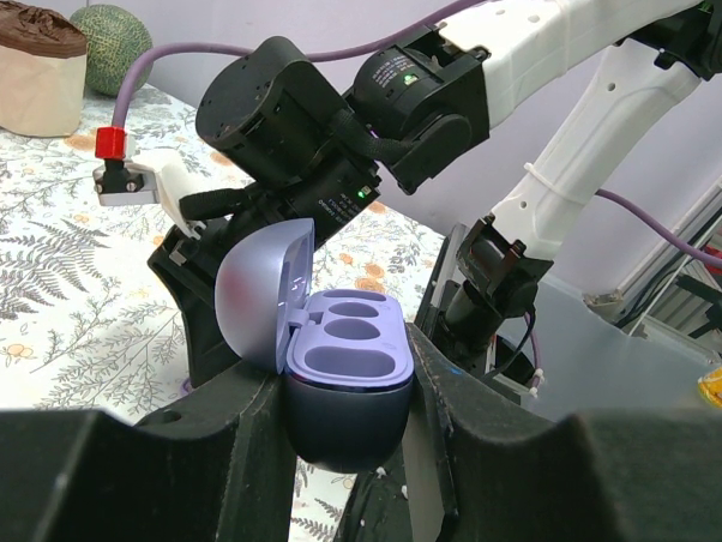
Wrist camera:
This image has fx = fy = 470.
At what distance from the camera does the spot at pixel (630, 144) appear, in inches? I'd say 15.8 in.
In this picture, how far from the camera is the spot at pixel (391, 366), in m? Estimated at 0.098 m.
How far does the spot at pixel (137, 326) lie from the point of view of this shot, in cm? The depth is 39.7 cm.
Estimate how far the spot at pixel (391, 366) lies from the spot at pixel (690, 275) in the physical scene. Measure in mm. roughly 1088 mm
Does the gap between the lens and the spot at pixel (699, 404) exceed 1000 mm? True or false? false
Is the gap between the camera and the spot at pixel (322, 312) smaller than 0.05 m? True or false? false
